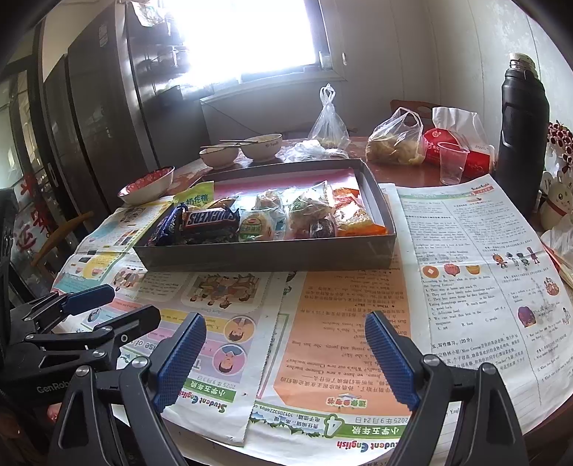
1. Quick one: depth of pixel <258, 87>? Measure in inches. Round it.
about 47 inches
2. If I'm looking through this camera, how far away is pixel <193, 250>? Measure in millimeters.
about 222 millimeters
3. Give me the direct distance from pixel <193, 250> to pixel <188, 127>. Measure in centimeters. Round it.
about 121 centimeters
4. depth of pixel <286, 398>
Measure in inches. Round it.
about 5 inches
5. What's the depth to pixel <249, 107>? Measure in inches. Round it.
about 50 inches
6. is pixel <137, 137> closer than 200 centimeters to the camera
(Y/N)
Y
